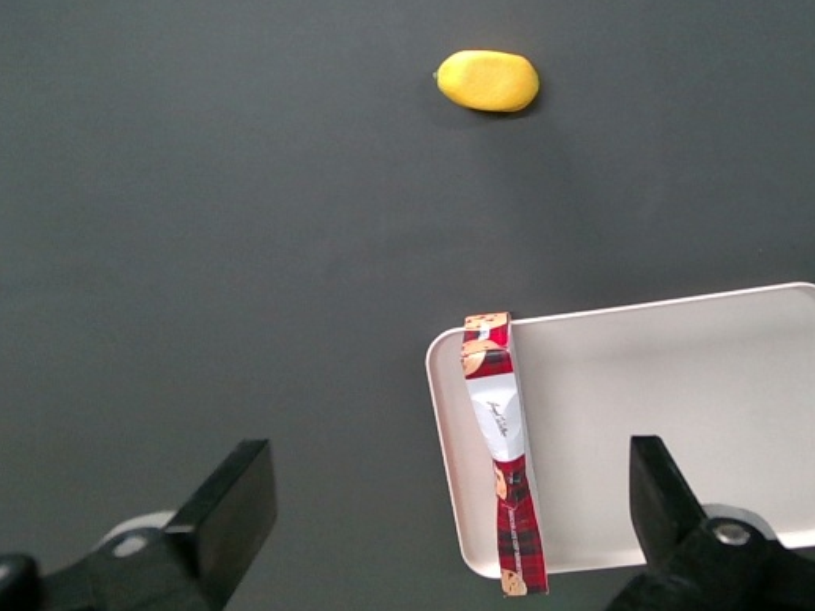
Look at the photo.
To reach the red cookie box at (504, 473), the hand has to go right.
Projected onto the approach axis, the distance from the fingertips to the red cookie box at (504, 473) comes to 30.7 cm.
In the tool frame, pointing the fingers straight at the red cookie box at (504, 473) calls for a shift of 2.4 cm right and 18.8 cm down.
